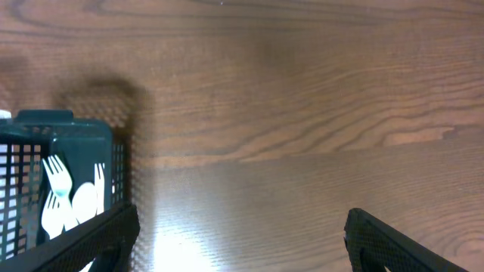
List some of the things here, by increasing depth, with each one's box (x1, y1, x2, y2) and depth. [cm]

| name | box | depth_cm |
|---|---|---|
| dark green plastic basket | [0, 110, 126, 261] | 29.6 |
| white plastic fork | [41, 191, 64, 240] | 31.7 |
| white plastic fork | [42, 155, 79, 231] | 32.2 |
| white plastic spoon | [72, 182, 98, 272] | 32.3 |
| white plastic fork | [95, 163, 105, 215] | 33.0 |

